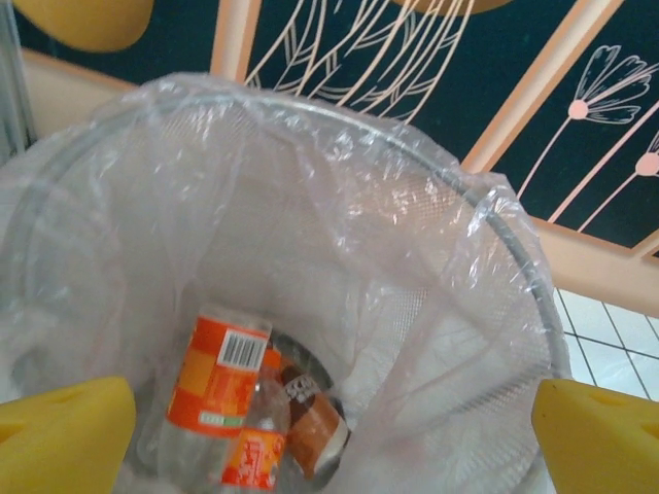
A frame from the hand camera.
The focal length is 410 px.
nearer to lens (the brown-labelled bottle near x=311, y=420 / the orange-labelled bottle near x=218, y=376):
the orange-labelled bottle
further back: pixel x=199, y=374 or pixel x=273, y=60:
pixel x=273, y=60
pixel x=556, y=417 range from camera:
3.4 inches
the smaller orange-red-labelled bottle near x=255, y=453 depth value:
12.4 inches
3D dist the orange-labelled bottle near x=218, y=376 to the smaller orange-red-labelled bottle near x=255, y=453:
3.2 inches
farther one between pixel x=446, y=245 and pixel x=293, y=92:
pixel x=293, y=92
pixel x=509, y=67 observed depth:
18.3 inches
